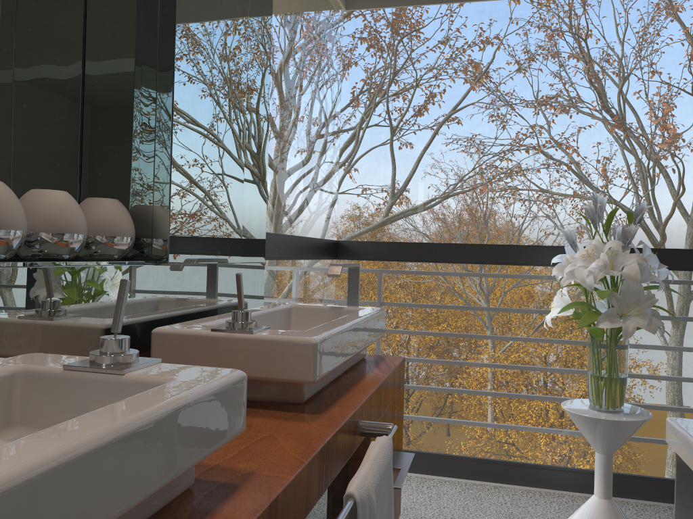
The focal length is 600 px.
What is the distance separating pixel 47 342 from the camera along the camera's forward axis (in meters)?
1.01

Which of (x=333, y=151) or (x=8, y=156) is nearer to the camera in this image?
(x=8, y=156)

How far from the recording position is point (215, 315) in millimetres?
1611

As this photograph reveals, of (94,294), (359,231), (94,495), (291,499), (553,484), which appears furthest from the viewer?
(359,231)

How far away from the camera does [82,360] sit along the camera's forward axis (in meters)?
0.81

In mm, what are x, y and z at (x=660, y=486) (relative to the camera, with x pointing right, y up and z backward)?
(1334, -994, -2553)

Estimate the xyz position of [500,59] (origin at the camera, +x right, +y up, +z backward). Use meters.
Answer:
(1.25, 1.58, -4.89)

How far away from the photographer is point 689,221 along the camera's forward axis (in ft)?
47.4

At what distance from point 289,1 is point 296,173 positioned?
3093 mm

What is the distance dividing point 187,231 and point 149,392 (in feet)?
2.60

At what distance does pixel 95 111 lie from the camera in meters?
1.39

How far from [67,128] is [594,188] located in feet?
50.5

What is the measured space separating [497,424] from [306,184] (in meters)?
3.59

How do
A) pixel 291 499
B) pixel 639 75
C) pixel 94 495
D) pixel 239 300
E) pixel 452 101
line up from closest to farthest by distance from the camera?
pixel 94 495, pixel 291 499, pixel 239 300, pixel 639 75, pixel 452 101

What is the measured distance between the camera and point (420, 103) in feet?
16.9

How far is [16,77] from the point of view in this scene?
3.95 feet

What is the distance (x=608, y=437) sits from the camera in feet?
6.90

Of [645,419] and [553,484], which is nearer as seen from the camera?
[645,419]

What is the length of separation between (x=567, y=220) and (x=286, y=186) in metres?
2.03

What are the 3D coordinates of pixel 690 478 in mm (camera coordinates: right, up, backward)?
(1138, -746, -1984)

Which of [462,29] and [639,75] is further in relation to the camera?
[462,29]

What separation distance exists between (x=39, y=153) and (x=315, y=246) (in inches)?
54.7

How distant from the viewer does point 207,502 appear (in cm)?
73
